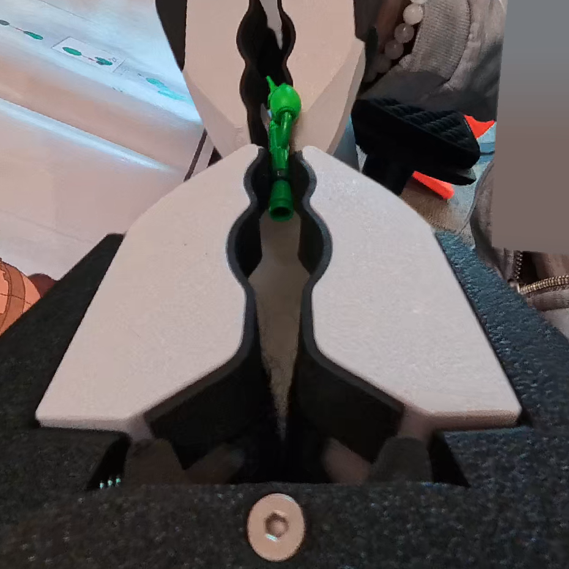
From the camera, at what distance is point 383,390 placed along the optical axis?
7.1 cm

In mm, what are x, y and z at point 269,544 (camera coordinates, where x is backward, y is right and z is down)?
(-59, -2, 26)

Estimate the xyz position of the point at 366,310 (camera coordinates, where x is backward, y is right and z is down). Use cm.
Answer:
(-8.1, 1.3, 0.3)

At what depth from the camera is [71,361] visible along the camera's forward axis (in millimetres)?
75

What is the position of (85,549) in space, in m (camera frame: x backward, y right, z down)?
(-0.054, -0.020, 0.025)

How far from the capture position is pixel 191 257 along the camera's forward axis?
0.296 ft

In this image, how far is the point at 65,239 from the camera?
0.18 meters

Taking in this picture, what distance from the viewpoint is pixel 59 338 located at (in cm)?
7.8

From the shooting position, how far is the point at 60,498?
0.06 metres

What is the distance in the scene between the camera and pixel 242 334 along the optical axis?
78 mm

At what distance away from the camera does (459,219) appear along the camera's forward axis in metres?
1.64

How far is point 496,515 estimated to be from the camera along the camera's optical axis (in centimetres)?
5.6
